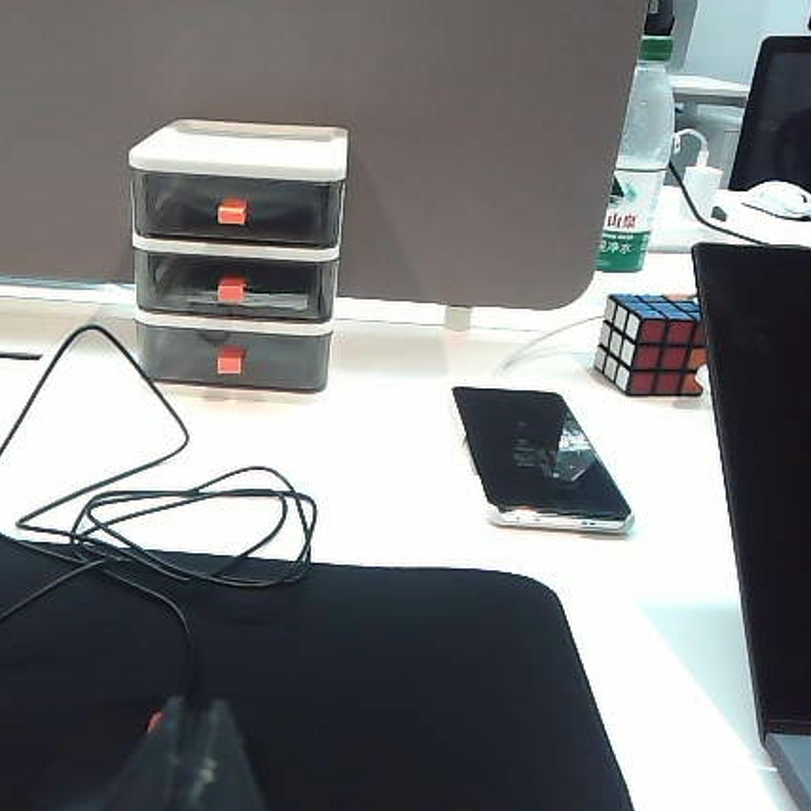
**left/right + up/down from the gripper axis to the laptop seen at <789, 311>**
Right: 199 millimeters; down: 62 millimeters.

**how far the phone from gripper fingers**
418 millimeters.

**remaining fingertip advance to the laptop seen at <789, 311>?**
244 millimeters.

